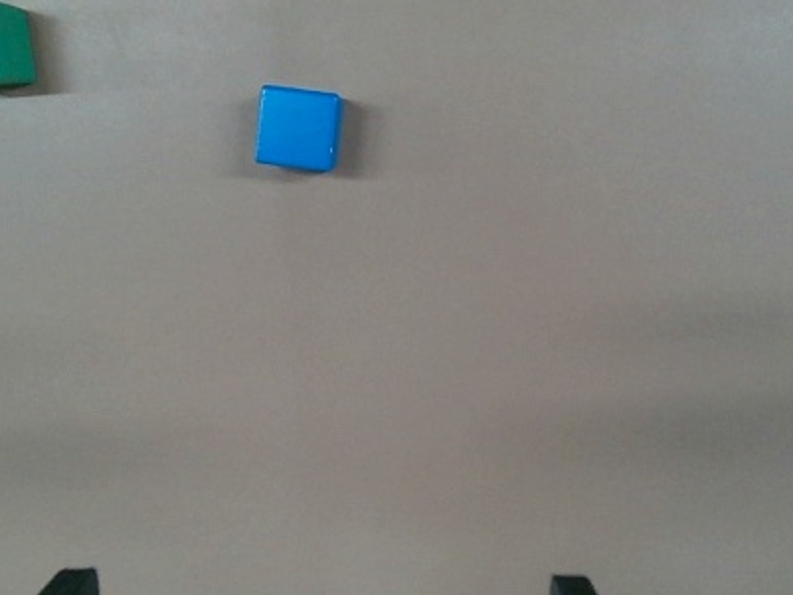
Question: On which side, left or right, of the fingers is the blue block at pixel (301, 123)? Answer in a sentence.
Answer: To line up with the blue block at pixel (301, 123), the gripper must shift left.

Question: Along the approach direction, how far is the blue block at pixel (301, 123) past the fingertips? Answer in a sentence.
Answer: The along-axis distance from the fingertips to the blue block at pixel (301, 123) works out to 14in.

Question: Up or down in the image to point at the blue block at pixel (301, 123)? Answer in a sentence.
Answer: To line up on the blue block at pixel (301, 123), the camera view shows the gripper should go up.

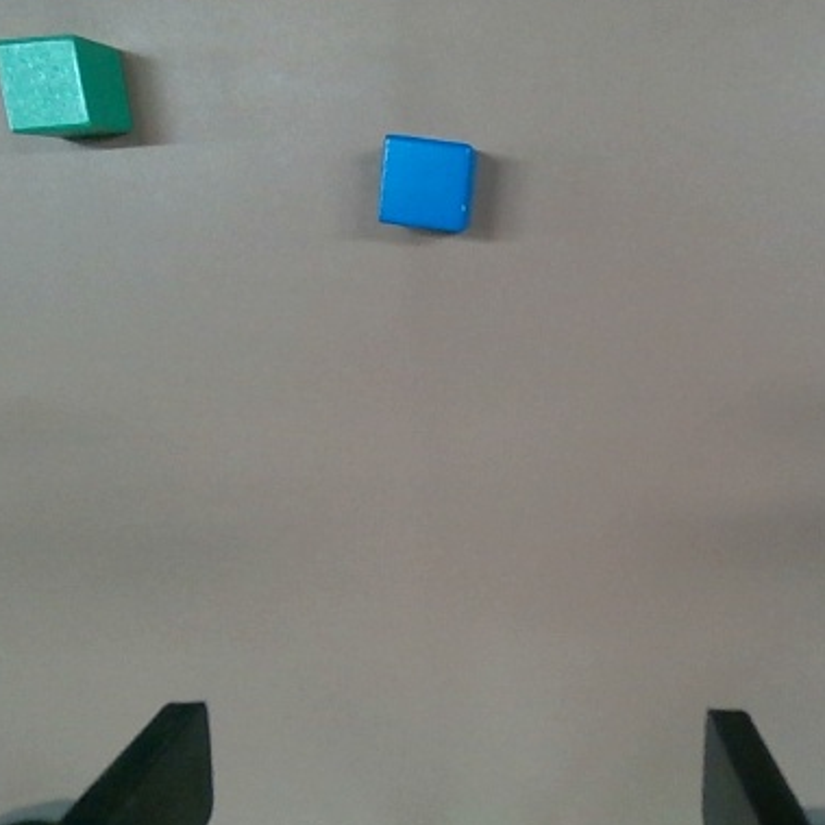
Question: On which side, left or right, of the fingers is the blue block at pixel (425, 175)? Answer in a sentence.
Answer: To line up with the blue block at pixel (425, 175), the gripper must shift left.

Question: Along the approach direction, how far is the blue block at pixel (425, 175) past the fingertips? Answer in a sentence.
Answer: The along-axis distance from the fingertips to the blue block at pixel (425, 175) works out to 14in.

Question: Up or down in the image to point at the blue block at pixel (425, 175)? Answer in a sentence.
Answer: To line up on the blue block at pixel (425, 175), the camera view shows the gripper should go up.

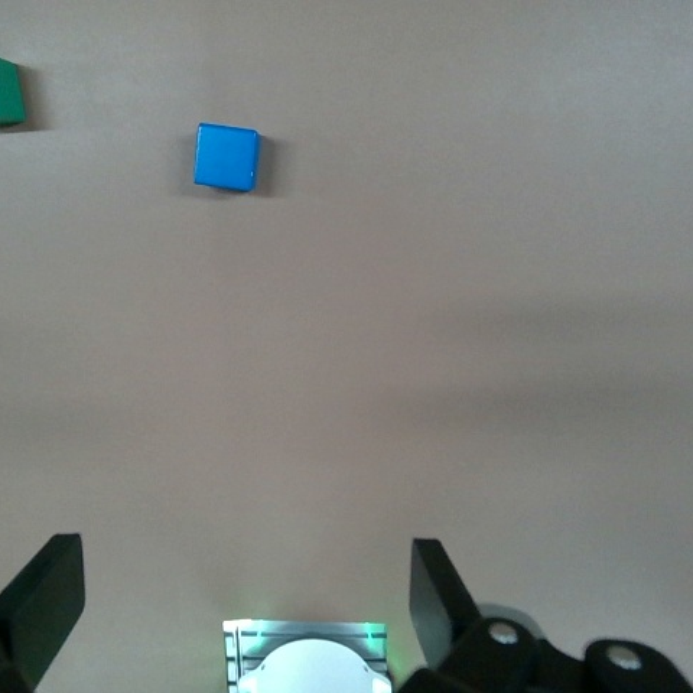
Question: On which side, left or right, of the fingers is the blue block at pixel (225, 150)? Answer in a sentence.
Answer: To line up with the blue block at pixel (225, 150), the gripper must shift left.

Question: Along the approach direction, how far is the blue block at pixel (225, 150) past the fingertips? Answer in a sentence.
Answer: The along-axis distance from the fingertips to the blue block at pixel (225, 150) works out to 13in.

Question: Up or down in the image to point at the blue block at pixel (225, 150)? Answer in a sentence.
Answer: To line up on the blue block at pixel (225, 150), the camera view shows the gripper should go up.

